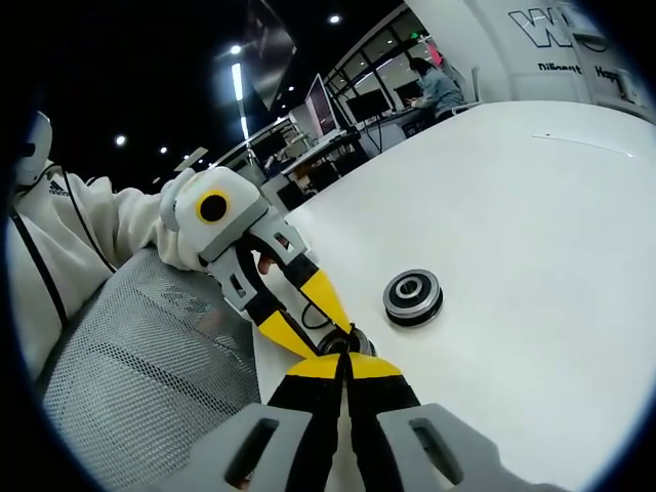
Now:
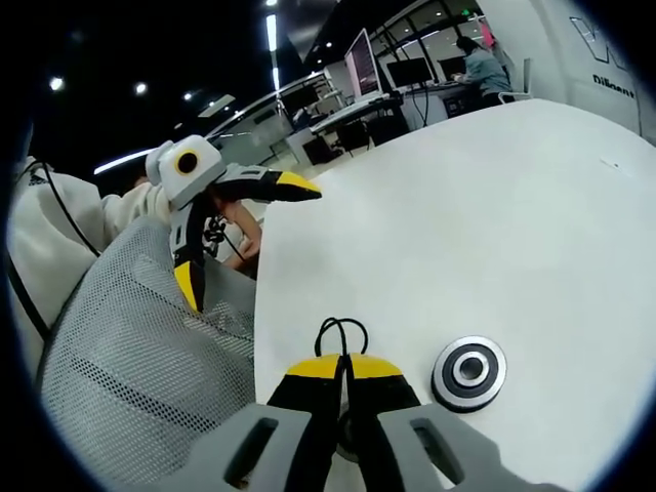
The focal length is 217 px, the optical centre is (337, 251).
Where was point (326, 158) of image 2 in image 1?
[300, 201]
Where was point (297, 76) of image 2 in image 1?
[264, 123]
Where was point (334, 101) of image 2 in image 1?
[301, 145]
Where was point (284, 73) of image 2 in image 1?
[252, 121]
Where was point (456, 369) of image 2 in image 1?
[401, 290]
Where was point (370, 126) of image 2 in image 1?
[338, 165]
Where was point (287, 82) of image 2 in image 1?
[255, 130]
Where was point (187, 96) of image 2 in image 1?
[162, 150]
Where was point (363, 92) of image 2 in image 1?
[324, 132]
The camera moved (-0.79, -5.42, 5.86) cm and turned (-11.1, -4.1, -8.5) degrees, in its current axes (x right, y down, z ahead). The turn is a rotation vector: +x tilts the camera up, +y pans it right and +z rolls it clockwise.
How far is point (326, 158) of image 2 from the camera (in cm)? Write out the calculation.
In image 1: (300, 201)
Lens distortion: too large to triangulate
Depth by eye ≈ 342.3 cm
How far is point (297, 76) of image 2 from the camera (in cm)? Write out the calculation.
In image 1: (264, 123)
Lens distortion: too large to triangulate
Depth by eye ≈ 367.7 cm
